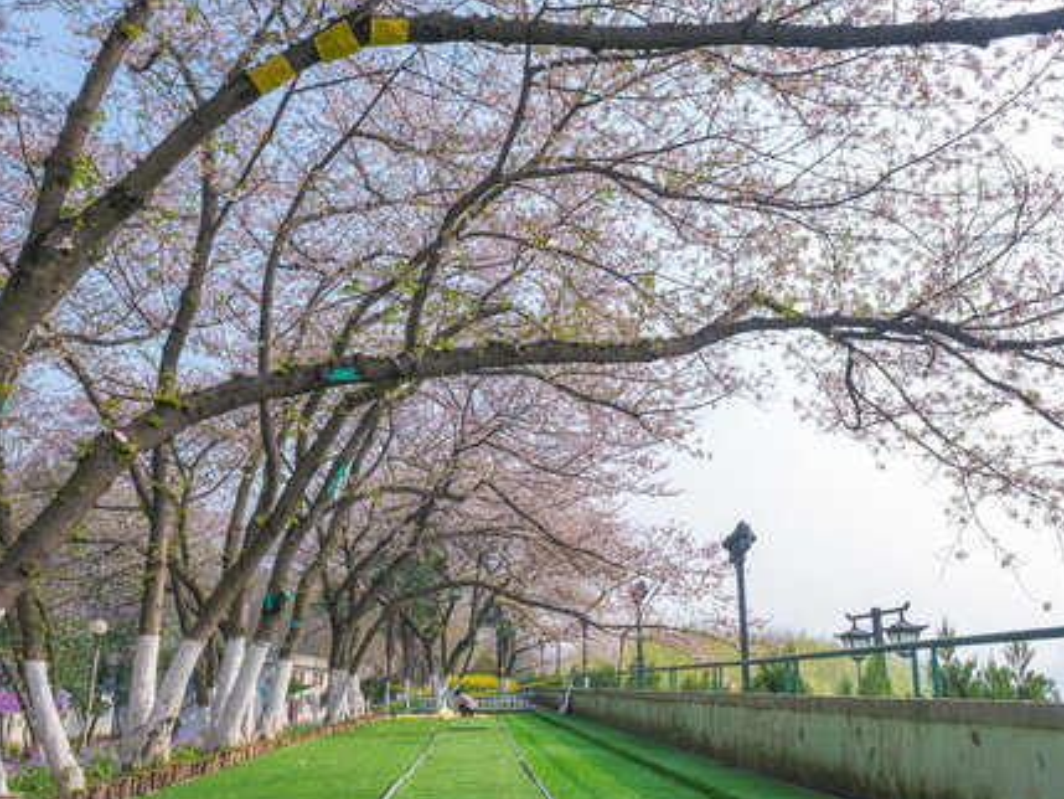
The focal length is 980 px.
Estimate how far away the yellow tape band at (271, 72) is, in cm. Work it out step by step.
Edges: (253, 85), (289, 63)
Real size ~ 26.6 cm
Size in pixels = sqrt((289 - 253)**2 + (85 - 63)**2) = 42 px
Depth = focal length * real size / size in pixels = 980 * 26.6 / 42 = 620.7 cm
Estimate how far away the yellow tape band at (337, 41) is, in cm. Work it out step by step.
Edges: (315, 51), (355, 33)
Real size ~ 27.1 cm
Size in pixels = sqrt((355 - 315)**2 + (51 - 33)**2) = 44 px
Depth = focal length * real size / size in pixels = 980 * 27.1 / 44 = 603.6 cm
